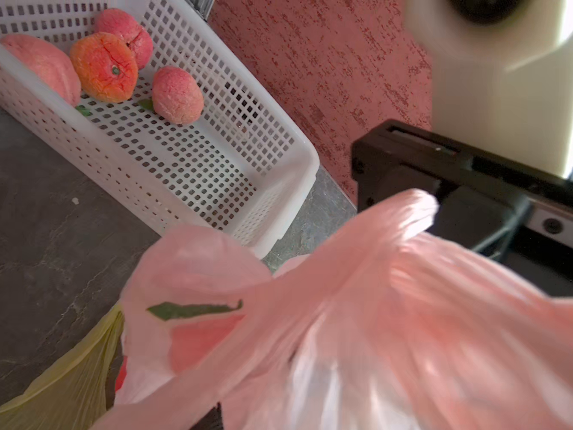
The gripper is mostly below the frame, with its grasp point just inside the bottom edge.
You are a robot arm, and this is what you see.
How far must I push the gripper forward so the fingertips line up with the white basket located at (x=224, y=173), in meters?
0.384 meters
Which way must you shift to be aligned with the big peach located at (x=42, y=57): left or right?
left
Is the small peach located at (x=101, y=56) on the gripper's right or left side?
left
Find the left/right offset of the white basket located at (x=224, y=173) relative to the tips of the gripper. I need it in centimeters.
left: 14.5 centimeters
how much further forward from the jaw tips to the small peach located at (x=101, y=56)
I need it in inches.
12.3 inches
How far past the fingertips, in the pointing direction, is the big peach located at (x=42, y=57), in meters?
0.246 meters
